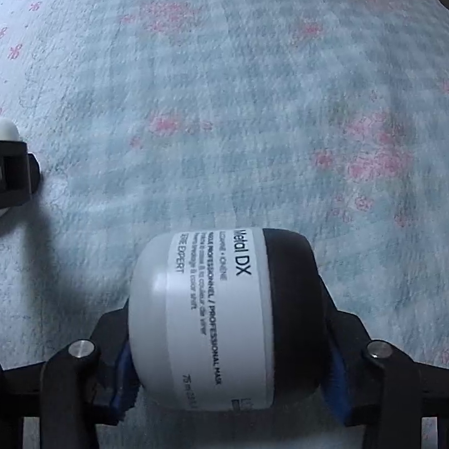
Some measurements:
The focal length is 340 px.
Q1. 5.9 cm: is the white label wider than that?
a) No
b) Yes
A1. a

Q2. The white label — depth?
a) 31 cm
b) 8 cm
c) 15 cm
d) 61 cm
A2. b

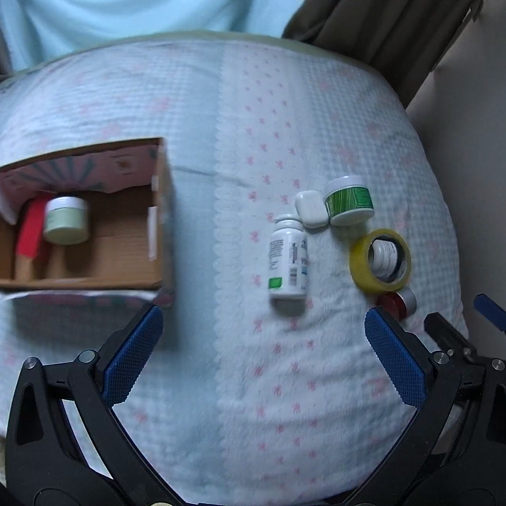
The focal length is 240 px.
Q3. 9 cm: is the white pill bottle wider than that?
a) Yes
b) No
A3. b

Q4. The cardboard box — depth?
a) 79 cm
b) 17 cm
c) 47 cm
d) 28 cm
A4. d

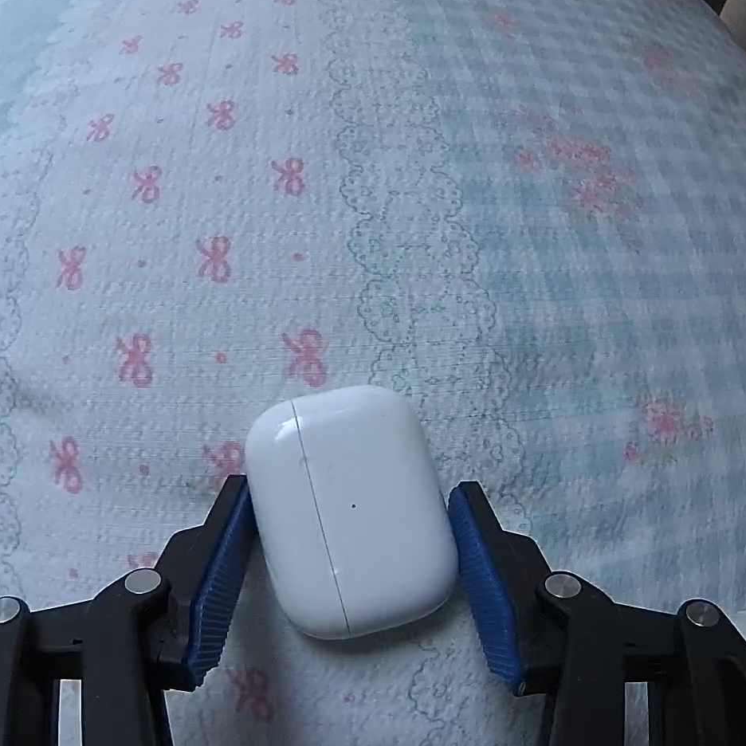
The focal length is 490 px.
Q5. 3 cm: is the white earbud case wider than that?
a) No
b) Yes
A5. b

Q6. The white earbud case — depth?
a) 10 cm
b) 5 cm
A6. a

